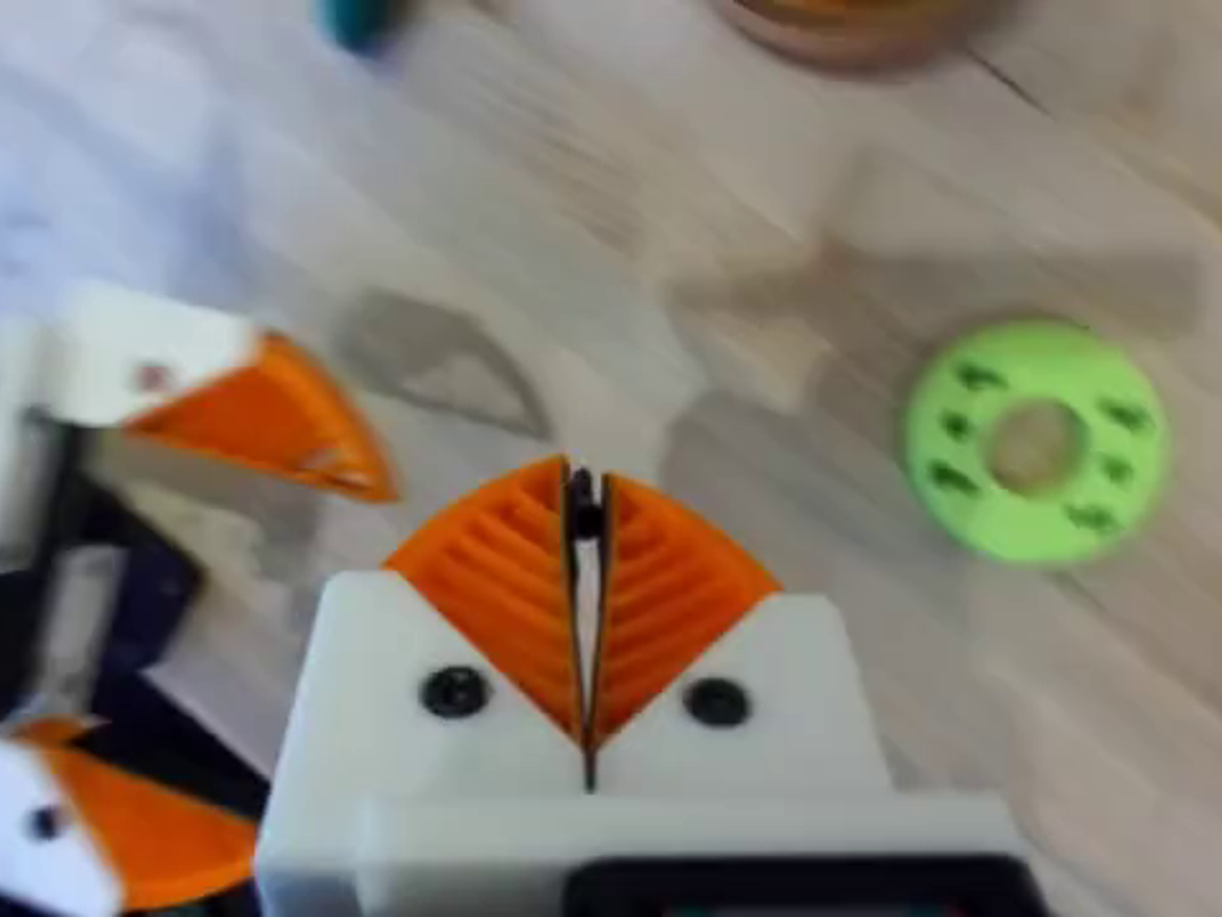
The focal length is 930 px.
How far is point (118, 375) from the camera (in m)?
0.25
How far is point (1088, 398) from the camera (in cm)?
34.0
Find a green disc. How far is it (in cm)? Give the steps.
Location: (1022, 365)
Opposite edges: (1037, 322), (1037, 564)
Span in pixels = 564 - 322 = 242 px
True span ≈ 9.1 cm
Distance from the camera = focal length · true span / span in pixels = 930 · 9.1 / 242 = 35.0 cm
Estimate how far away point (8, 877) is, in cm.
26.0
